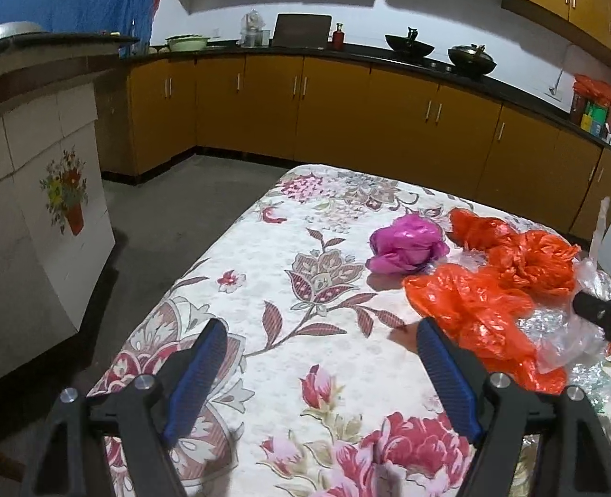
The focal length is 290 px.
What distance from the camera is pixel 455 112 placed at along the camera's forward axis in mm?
1305

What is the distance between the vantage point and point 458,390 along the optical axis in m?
0.070

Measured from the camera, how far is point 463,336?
17.1 centimetres

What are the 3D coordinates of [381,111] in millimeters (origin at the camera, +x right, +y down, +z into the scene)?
(408, -757, 1441)

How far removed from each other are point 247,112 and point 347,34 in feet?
3.074

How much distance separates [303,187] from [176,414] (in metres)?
0.396

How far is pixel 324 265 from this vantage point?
0.292m

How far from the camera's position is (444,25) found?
1.403 meters

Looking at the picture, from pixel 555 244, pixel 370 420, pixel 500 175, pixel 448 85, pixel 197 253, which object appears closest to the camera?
pixel 370 420

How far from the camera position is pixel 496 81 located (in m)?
1.487

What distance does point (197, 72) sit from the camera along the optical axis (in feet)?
5.204

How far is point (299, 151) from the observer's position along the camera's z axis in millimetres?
1719

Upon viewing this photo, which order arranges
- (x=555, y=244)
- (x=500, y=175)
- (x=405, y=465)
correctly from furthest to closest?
1. (x=500, y=175)
2. (x=555, y=244)
3. (x=405, y=465)

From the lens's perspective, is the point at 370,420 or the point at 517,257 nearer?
the point at 370,420

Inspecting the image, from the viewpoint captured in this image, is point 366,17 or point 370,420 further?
point 366,17

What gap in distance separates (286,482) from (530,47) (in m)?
2.516

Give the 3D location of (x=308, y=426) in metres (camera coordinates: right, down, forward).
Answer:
(0.000, 0.112, 0.158)

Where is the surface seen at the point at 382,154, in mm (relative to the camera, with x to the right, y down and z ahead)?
(438, -544, 1573)

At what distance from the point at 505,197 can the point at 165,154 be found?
2.132 m

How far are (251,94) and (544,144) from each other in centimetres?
179.3

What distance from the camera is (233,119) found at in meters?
1.716

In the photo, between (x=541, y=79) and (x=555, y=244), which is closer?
(x=555, y=244)

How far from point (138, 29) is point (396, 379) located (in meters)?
2.321
